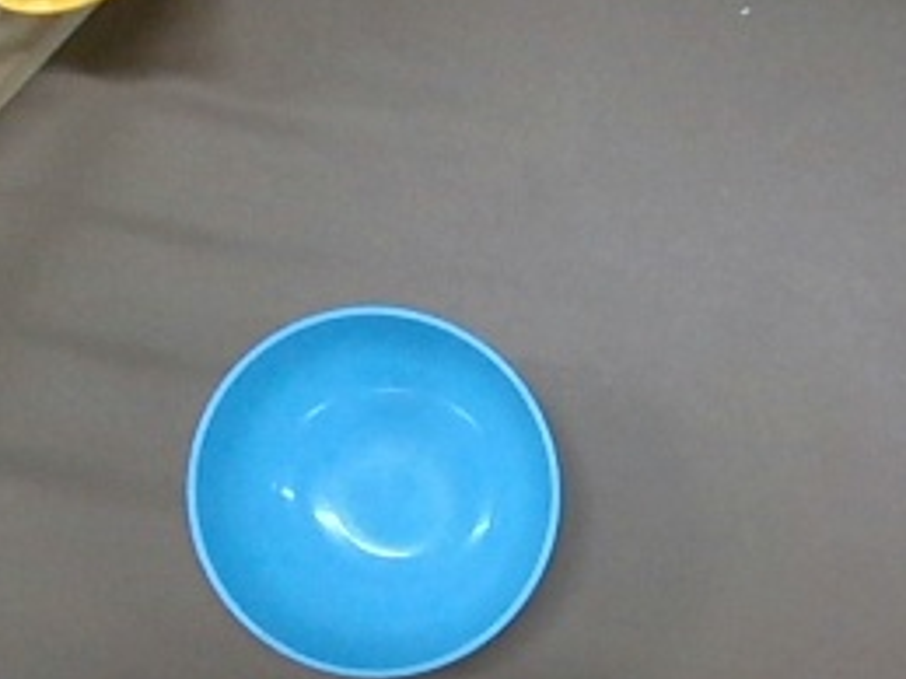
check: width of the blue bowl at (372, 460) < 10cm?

no

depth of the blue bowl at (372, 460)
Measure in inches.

about 20.7in

